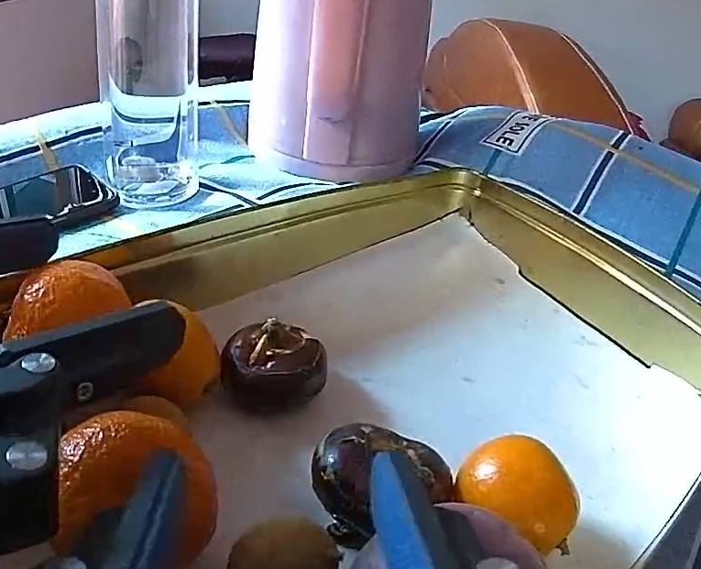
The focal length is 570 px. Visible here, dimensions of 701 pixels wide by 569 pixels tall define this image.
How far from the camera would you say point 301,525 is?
13.9 centimetres

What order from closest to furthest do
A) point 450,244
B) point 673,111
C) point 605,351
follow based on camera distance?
point 605,351
point 450,244
point 673,111

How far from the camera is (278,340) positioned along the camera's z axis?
19.8cm

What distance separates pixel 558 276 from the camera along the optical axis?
0.28 meters

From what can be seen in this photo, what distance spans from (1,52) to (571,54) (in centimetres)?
156.9

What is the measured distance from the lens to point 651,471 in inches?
7.65

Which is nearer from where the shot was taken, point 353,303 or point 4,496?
point 4,496

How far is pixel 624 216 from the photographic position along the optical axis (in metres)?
0.36

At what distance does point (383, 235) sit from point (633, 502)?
18.1 cm

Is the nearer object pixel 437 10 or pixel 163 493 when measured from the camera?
pixel 163 493

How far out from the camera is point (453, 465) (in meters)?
0.19

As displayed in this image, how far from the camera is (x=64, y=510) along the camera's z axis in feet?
0.37

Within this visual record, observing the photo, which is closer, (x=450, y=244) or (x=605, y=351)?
(x=605, y=351)

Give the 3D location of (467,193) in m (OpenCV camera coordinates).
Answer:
(0.067, -0.052, 0.314)

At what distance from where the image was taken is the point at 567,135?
410 mm

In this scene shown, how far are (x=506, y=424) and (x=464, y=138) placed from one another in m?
0.29

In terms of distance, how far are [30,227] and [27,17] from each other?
1717 millimetres

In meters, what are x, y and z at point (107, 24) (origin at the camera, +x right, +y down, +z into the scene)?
(-0.140, -0.159, 0.289)

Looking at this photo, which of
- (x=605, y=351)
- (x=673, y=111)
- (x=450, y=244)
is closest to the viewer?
(x=605, y=351)

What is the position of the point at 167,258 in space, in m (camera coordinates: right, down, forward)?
(-0.073, -0.011, 0.218)

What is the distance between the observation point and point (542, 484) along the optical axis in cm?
14.6

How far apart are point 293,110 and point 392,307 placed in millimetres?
195

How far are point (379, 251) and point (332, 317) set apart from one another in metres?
0.06
